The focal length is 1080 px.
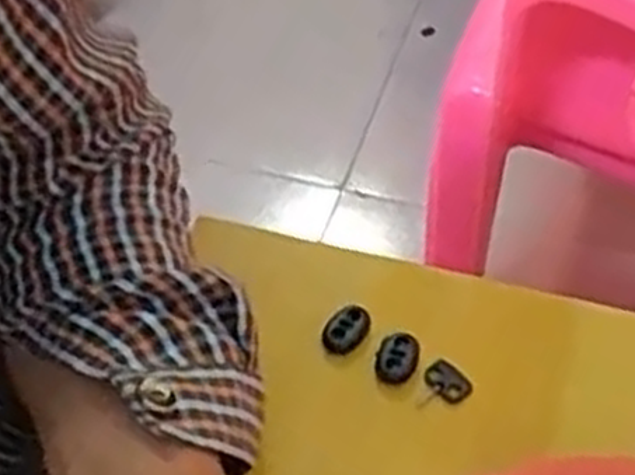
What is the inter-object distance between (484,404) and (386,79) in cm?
122.2

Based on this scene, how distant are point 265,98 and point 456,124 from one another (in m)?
0.97

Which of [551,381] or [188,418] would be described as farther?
[551,381]

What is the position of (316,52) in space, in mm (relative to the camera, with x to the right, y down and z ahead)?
(-2, -288, 1668)

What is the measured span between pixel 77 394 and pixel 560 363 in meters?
0.18

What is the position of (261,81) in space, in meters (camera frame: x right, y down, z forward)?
(-0.089, -0.248, 1.721)

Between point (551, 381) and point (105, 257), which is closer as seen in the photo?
point (105, 257)

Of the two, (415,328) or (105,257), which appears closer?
(105,257)

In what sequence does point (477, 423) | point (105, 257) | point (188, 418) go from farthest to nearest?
point (477, 423) > point (105, 257) > point (188, 418)

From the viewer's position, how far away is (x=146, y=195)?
0.39m

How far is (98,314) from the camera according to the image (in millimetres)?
345

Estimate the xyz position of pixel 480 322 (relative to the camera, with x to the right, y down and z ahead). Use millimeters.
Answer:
(64, 34, 423)

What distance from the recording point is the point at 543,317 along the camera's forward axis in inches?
16.65

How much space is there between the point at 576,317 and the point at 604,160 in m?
0.32

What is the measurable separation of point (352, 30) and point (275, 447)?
4.254 feet

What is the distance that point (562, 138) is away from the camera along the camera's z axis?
72.6 cm

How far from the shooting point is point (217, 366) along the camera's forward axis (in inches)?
13.41

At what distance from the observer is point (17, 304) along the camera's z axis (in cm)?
36.6

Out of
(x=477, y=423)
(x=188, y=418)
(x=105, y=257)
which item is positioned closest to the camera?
(x=188, y=418)

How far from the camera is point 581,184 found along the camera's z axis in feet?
3.30

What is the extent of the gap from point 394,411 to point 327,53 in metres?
1.29

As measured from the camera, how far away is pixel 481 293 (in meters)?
0.43

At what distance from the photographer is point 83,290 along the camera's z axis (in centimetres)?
35.4
